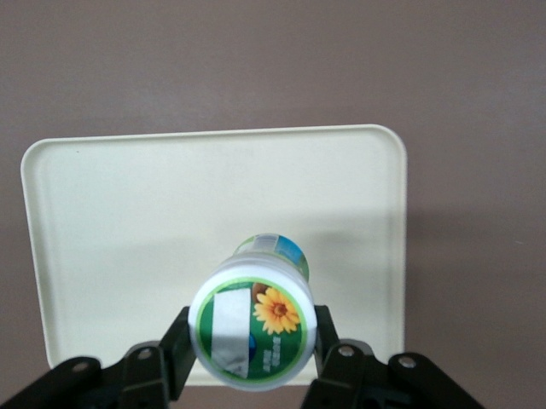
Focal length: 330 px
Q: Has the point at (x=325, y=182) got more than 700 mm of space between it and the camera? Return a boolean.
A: false
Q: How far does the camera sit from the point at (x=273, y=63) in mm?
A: 316 mm
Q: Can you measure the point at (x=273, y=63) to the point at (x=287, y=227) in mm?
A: 161 mm
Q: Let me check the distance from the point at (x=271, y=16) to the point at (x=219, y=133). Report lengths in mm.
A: 121 mm
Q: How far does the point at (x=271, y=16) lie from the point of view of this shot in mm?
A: 310 mm
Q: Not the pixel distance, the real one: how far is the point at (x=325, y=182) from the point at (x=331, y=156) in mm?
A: 27 mm
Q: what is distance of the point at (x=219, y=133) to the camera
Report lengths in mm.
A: 320 mm
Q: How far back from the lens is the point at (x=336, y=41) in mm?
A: 311 mm
